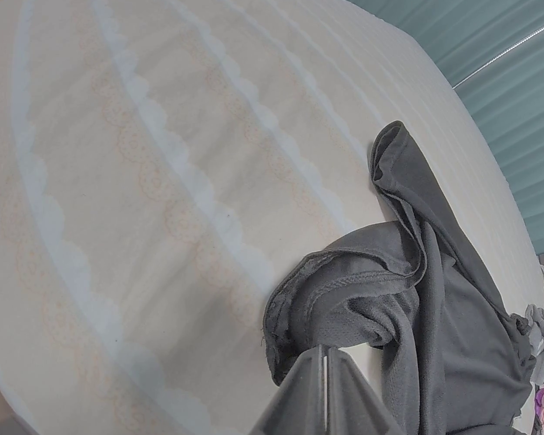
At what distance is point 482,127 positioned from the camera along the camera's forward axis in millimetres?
950

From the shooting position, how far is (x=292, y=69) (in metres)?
0.208

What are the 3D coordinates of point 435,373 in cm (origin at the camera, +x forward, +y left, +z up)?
(11.6, -11.8, -11.8)

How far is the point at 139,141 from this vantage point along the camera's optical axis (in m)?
0.124

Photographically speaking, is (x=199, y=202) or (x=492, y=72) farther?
(x=492, y=72)

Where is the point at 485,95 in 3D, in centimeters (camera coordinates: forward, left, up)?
(85.9, -119.2, 77.4)

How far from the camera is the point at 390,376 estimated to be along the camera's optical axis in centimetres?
10.5

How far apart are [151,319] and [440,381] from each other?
19.9 centimetres

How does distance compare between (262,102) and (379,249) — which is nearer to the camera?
(379,249)

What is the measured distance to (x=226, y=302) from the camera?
0.364 ft

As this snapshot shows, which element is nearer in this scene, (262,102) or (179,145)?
(179,145)

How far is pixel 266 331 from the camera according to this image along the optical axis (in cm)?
10.9

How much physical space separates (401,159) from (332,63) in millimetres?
168

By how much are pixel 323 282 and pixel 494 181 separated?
2.698 ft

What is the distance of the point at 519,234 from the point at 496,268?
549mm

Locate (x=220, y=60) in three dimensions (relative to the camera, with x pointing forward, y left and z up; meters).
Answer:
(0.173, 0.048, 0.131)

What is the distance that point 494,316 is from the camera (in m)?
0.205

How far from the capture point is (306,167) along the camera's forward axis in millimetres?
167

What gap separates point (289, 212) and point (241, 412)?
0.387 feet

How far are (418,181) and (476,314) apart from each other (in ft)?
0.663

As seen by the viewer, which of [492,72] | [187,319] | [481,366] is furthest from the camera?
[492,72]

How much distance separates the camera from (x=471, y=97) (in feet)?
3.058

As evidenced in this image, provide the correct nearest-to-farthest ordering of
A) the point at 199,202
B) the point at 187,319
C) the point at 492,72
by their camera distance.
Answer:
the point at 187,319 → the point at 199,202 → the point at 492,72
